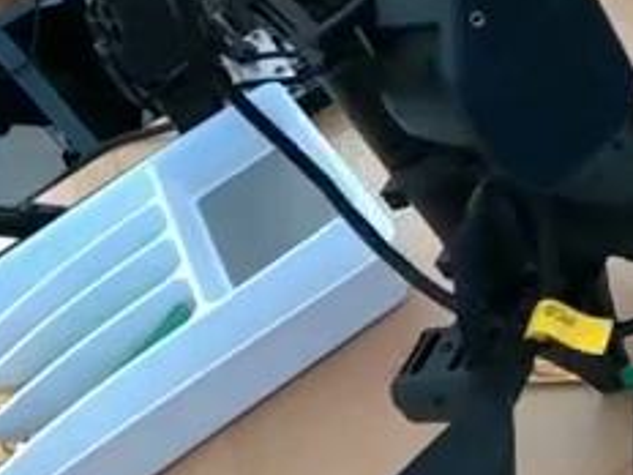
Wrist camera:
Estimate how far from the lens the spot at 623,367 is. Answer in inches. 16.1 inches.
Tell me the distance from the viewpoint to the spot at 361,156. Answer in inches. 28.0 inches.
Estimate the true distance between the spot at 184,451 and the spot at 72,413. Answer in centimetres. 7.2 centimetres.
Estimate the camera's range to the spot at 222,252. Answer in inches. 27.6 inches.
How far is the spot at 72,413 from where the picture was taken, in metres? 0.564 metres.
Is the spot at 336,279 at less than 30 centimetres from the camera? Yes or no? No.
